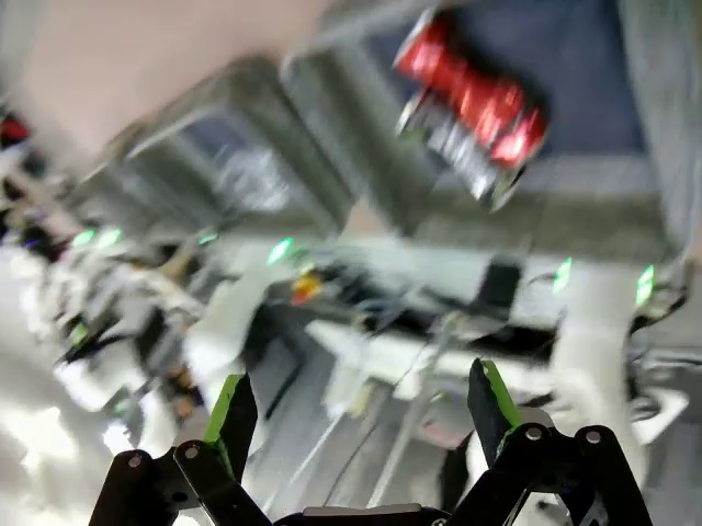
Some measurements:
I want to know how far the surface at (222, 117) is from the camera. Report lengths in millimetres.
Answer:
approximately 482mm
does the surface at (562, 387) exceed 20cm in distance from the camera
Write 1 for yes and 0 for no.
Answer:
1
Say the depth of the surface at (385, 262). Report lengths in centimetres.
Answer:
approximately 97cm
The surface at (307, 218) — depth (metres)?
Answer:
approximately 0.55m
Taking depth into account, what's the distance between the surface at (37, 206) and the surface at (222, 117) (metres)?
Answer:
approximately 2.23m
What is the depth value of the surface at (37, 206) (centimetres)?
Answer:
approximately 189cm
